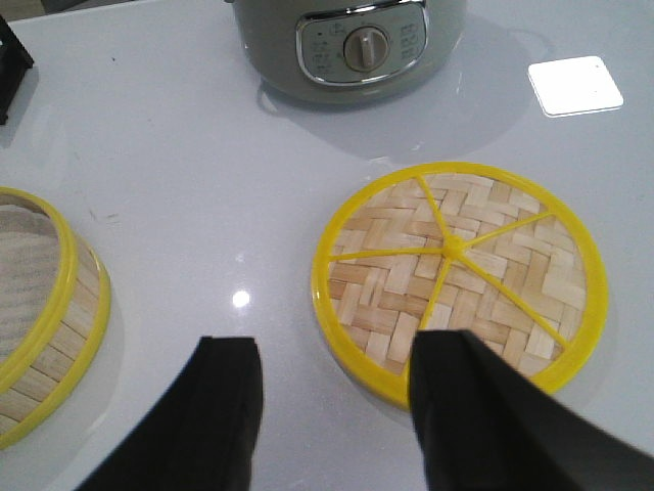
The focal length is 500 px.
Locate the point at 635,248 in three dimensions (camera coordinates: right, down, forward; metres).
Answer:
(0.248, 0.012, 0.405)

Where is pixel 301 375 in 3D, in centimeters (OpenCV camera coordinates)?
(-1.6, 10.7, 38.0)

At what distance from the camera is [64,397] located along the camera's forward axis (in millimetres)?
388

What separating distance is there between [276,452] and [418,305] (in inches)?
5.61

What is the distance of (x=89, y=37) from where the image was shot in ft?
2.263

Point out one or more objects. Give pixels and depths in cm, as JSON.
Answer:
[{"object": "electric pot", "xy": [348, 46], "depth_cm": 45.0}, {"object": "woven lid", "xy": [459, 276], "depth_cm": 36.7}]

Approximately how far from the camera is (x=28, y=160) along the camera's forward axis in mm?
561

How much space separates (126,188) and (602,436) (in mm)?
510

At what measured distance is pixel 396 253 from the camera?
38.7 cm

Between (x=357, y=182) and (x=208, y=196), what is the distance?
0.479 feet

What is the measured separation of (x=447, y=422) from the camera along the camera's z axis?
84mm

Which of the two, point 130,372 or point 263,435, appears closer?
point 263,435

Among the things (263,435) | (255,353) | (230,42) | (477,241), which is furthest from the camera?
(230,42)

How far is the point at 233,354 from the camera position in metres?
0.100

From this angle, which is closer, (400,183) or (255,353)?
(255,353)

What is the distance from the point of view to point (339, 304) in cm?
38.3

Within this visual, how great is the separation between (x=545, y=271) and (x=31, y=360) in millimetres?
370

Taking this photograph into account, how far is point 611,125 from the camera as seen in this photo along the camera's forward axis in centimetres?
48.1
